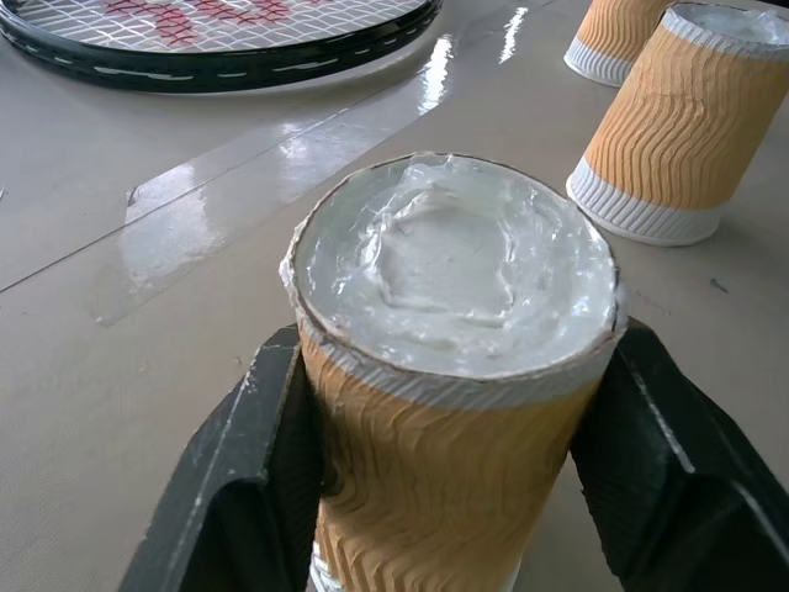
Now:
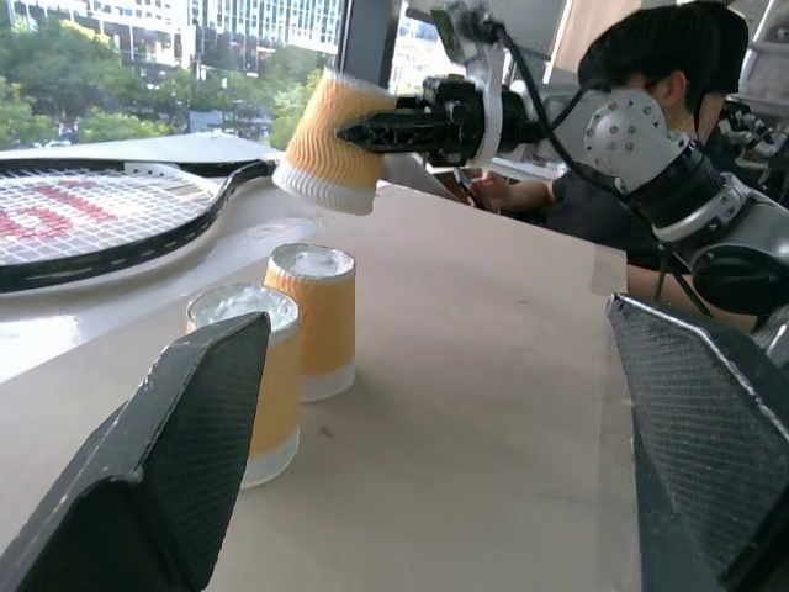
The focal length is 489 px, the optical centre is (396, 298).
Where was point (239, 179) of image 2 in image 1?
out of view
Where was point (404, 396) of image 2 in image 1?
out of view
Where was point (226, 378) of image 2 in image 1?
on the gripper
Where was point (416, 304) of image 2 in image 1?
hidden
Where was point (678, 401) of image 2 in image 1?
on the gripper
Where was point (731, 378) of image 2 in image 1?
on the gripper
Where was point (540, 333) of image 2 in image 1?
out of view
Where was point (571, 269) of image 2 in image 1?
out of view
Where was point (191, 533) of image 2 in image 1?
on the gripper
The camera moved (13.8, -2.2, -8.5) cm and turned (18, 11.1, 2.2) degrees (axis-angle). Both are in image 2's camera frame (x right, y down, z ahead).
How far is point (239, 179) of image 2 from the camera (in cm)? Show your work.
Match in image 1: out of view, so can't triangulate
Depth ≈ 56.9 cm
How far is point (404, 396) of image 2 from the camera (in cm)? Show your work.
Match in image 1: out of view, so can't triangulate
Depth ≈ 31.5 cm
